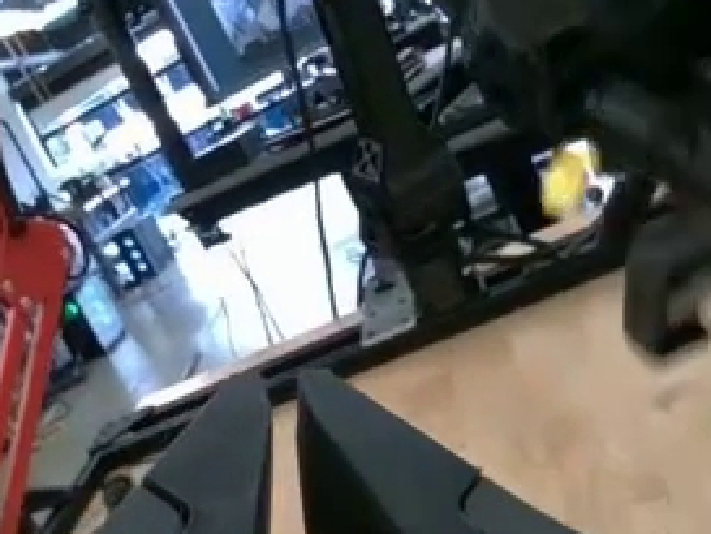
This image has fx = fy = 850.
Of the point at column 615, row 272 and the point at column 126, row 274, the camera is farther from the point at column 126, row 274.
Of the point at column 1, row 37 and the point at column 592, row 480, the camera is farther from the point at column 1, row 37.
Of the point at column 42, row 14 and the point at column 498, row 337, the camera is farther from the point at column 42, row 14.
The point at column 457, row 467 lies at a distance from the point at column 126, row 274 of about 5098 mm.
